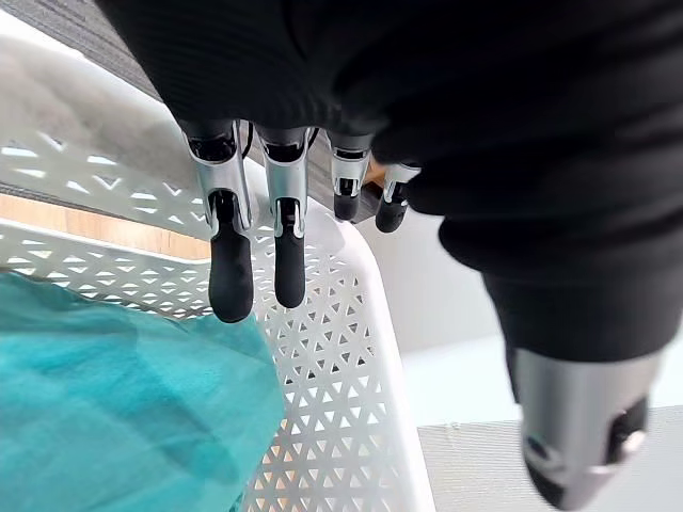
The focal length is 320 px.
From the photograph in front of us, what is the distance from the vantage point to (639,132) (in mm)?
38

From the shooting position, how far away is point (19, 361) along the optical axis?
13.1 centimetres

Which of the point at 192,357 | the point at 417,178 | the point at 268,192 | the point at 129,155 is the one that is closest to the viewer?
the point at 417,178

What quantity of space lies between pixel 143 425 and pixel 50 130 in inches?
5.60

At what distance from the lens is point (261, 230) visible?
0.498 ft

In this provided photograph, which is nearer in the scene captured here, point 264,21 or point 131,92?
point 264,21

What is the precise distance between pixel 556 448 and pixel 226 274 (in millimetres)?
98

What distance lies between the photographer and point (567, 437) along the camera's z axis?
0.062 m

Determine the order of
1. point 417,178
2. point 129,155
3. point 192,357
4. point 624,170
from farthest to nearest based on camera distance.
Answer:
point 192,357 → point 129,155 → point 417,178 → point 624,170

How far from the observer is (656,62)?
3.2 centimetres

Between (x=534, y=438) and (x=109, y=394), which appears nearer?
(x=534, y=438)

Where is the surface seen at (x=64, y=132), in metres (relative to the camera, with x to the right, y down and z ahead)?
(-0.069, -0.033, 0.078)

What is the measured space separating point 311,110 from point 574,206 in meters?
0.054

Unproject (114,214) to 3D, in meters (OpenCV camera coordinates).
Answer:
(-0.072, -0.016, 0.099)

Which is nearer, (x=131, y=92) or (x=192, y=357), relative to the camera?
(x=131, y=92)

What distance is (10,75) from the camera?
0.238ft

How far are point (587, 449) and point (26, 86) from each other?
146 millimetres

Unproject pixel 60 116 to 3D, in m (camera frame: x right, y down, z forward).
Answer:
(-0.071, -0.037, 0.078)

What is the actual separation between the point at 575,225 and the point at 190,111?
0.284 ft

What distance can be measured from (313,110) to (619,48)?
52 millimetres

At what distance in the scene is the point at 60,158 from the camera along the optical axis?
0.080 m

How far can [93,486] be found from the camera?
5.06 inches

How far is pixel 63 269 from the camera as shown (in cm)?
16.4
